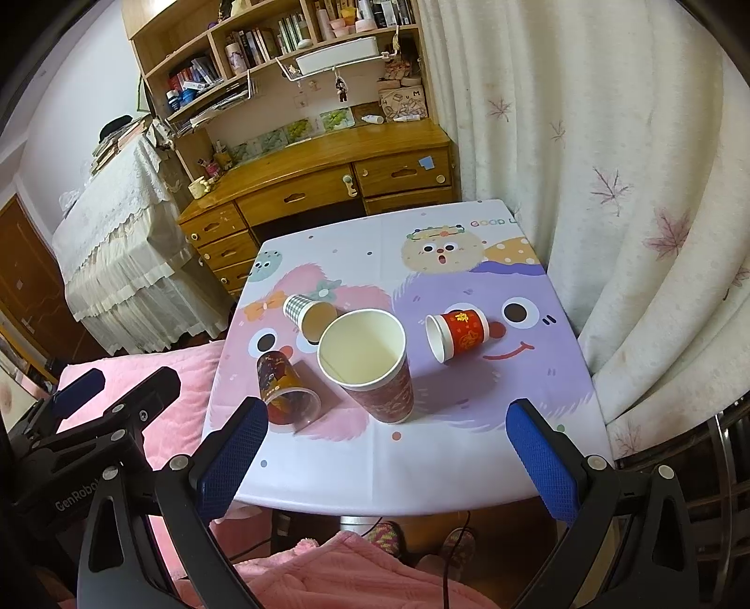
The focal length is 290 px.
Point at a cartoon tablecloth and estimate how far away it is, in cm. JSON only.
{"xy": [422, 458], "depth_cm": 36.6}
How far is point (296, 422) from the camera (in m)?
0.43
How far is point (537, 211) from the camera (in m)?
0.52
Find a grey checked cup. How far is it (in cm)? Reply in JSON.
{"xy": [307, 311], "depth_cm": 47.5}
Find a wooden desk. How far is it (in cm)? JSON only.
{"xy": [328, 164], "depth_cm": 94.8}
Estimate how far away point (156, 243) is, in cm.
104.9
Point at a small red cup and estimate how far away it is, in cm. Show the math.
Location: (457, 333)
Endpoints: (447, 312), (467, 352)
Span in the image = √((467 - 447)² + (352 - 312)²) = 45 px
True span ≈ 6.7 cm
Depth = focal length · true span / span in the image = 290 · 6.7 / 45 = 43.2 cm
